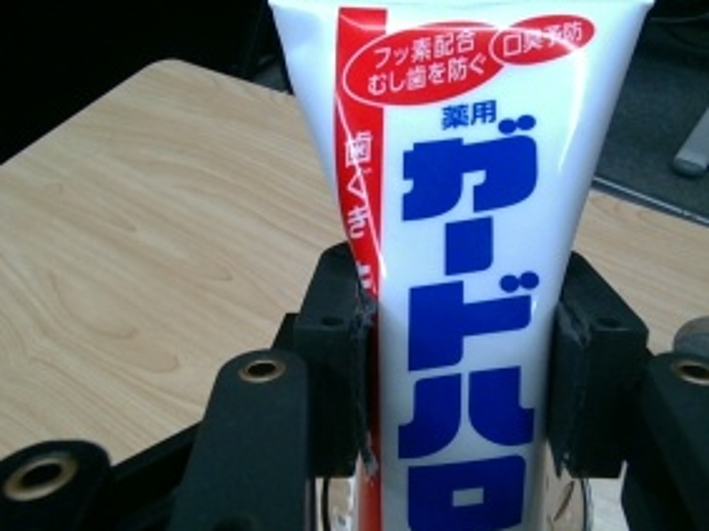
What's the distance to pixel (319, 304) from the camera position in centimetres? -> 8.1
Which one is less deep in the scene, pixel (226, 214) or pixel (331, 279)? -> pixel (331, 279)
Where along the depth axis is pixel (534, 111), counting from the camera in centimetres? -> 7.3
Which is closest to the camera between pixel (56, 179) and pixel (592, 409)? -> pixel (592, 409)
